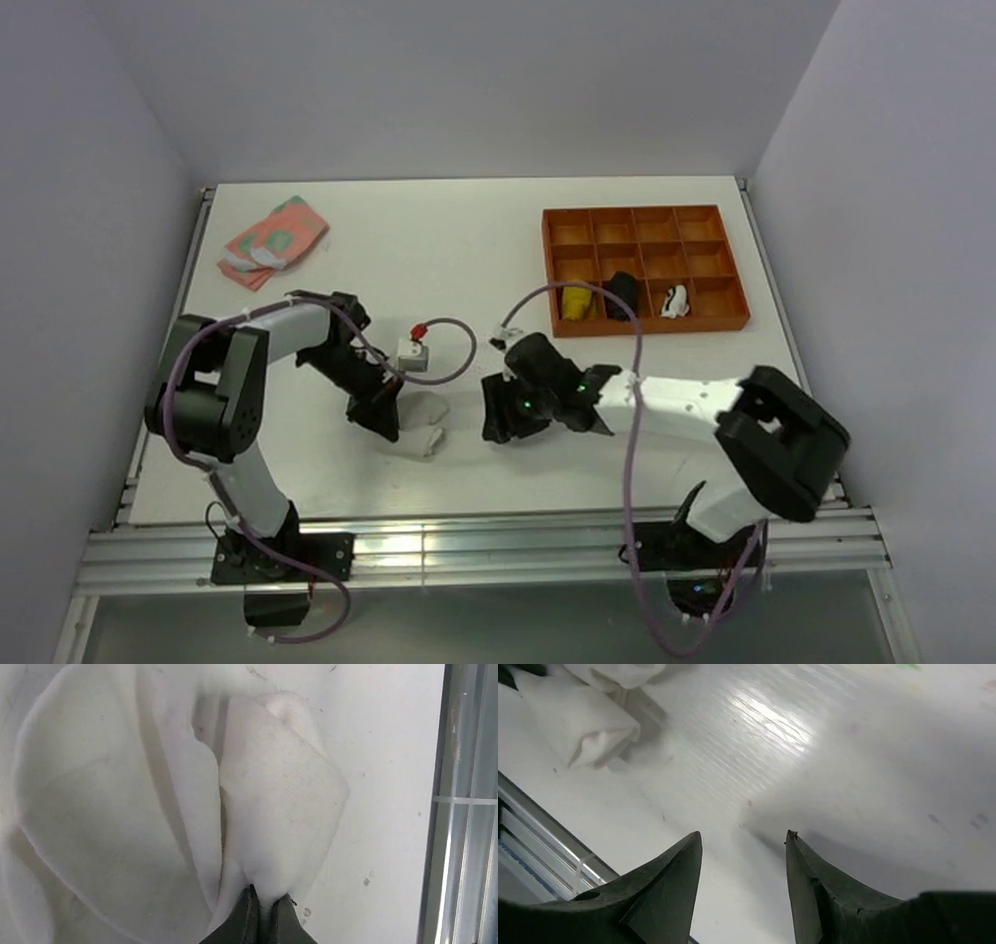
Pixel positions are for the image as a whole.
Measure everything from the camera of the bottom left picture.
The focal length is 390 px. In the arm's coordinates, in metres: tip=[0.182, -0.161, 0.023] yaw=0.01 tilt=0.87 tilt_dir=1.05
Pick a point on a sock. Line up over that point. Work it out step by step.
Sock: at (272, 800)
Spot straight below the gripper: (246, 888)
Offset right in the image ~ -0.007 m (as if seen from straight overhead; perspective puts the point's pixel right of the landing spot)
Offset up in the image ~ 0.038 m
Image right, in the arm's axes = (cos(yaw), sin(yaw)) = (cos(0.01), sin(0.01)) = (1.000, 0.010)
Image up, in the arm's axes = (-sin(yaw), cos(yaw)) = (-0.010, 1.000)
Move = offset right * image right + offset up * image up = -0.007 * (1.000, 0.010) + 0.038 * (-0.010, 1.000) = (-0.007, 0.038) m
Target = tip + move = (0.182, -0.161) + (-0.007, 0.038) = (0.175, -0.123) m
Length of the move = sqrt((-0.007)**2 + 0.038**2) = 0.039 m
Lined up to begin with (within 0.02 m)? 0.039 >= 0.02, so no
